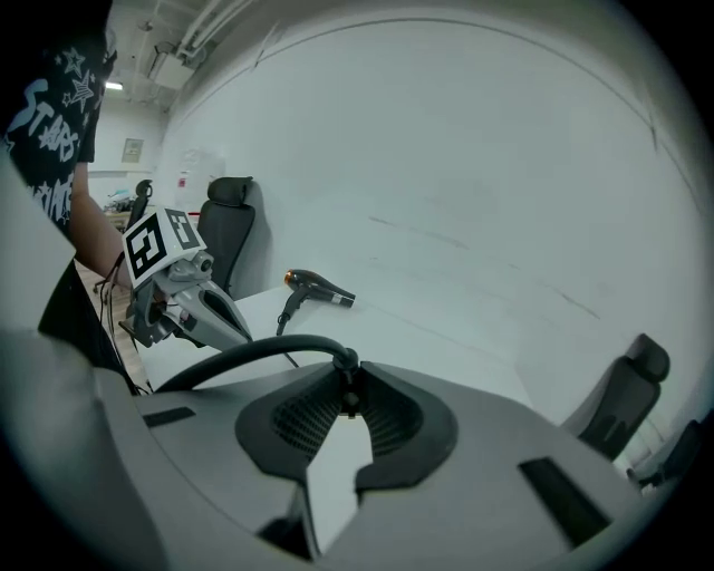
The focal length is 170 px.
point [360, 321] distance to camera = 51.0 centimetres.
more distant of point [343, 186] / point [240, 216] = Point [240, 216].
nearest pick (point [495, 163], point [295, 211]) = Point [495, 163].
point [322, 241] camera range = 64.7 centimetres.
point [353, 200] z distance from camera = 56.4 centimetres.
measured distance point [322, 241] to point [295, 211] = 19.5 centimetres.
